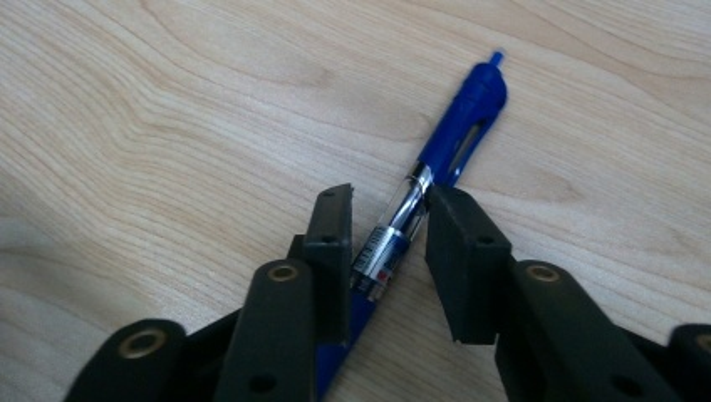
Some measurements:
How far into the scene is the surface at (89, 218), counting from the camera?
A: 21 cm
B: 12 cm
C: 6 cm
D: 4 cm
B
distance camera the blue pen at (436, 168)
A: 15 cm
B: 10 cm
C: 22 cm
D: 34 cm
B
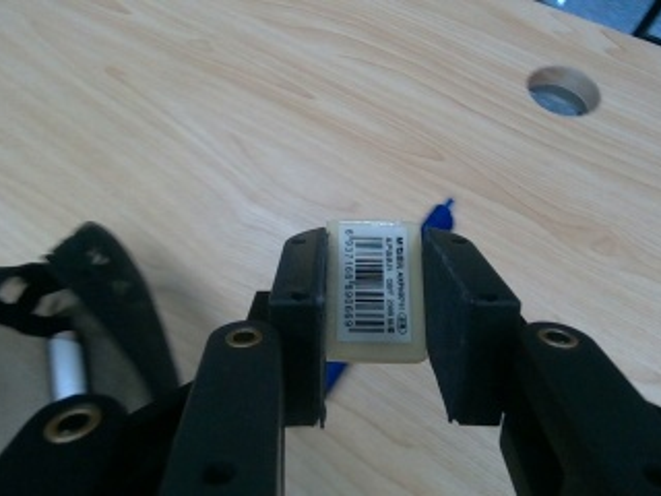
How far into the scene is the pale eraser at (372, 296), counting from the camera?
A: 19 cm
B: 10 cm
B
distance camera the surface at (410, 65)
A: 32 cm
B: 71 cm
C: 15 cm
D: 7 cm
A
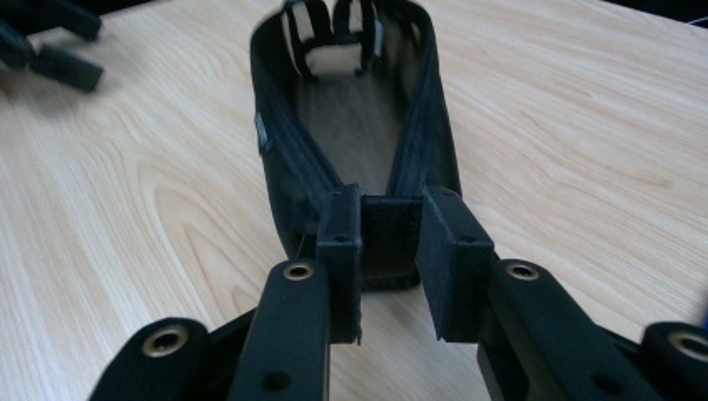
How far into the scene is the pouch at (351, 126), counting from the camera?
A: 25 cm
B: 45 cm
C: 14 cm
A
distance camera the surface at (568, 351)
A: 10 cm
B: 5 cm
B
